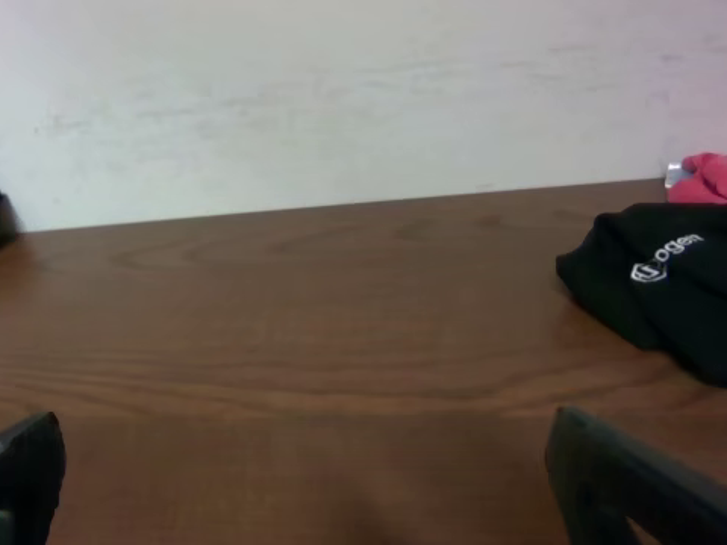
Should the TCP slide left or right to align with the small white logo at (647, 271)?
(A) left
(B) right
(B) right

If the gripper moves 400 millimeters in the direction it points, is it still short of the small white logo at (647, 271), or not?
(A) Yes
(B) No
(B) No

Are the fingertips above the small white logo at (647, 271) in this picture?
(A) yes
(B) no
(B) no

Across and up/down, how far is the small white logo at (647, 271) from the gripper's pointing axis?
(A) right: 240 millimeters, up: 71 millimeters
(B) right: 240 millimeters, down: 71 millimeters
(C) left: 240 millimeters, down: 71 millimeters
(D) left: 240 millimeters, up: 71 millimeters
(B) right: 240 millimeters, down: 71 millimeters

